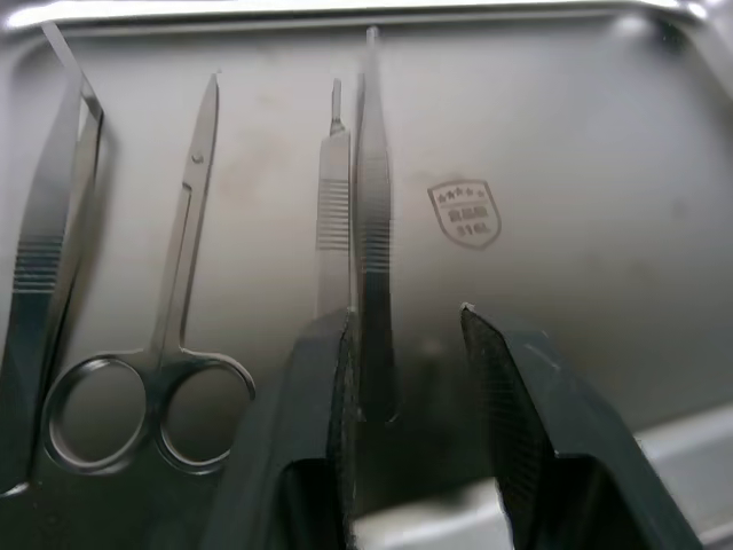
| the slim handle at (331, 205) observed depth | 130 mm |
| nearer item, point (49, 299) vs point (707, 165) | Point (49, 299) |
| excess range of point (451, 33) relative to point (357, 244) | 46 mm |
